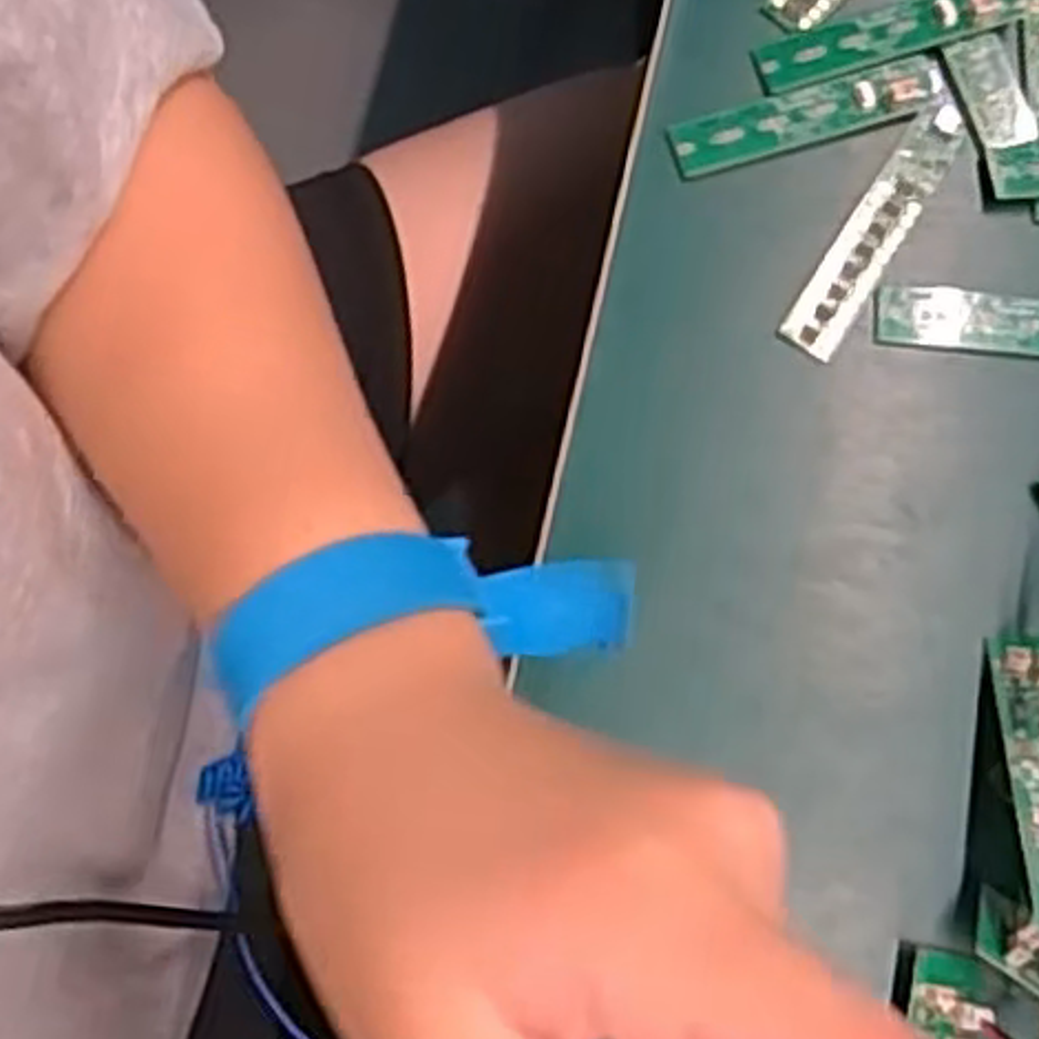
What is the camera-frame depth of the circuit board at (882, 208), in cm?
39.6
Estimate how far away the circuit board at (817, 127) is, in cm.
40.2
